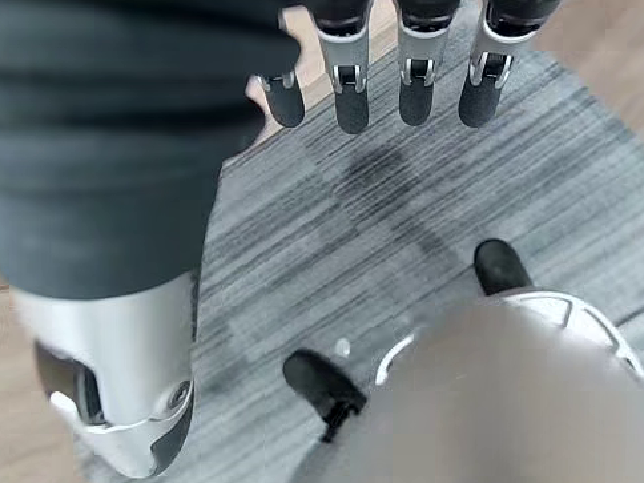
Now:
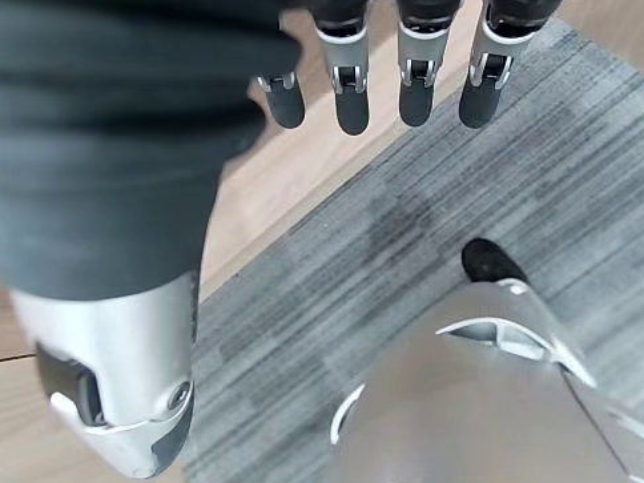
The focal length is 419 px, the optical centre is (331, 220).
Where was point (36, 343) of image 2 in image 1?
on the gripper
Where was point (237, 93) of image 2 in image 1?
on the gripper
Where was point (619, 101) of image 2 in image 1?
[539, 91]
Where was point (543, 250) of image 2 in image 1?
[450, 233]
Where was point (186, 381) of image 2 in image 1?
on the gripper
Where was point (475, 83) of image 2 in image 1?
on the gripper
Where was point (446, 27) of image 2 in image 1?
on the gripper
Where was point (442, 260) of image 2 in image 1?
[355, 235]
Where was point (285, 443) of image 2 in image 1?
hidden
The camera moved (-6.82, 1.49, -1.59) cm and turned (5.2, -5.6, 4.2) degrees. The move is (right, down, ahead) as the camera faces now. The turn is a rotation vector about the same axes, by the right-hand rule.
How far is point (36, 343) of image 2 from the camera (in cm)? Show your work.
In image 1: it moves with the camera, so can't triangulate
Depth ≈ 7.1 cm
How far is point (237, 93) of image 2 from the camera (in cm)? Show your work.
In image 1: it moves with the camera, so can't triangulate
Depth ≈ 6.2 cm
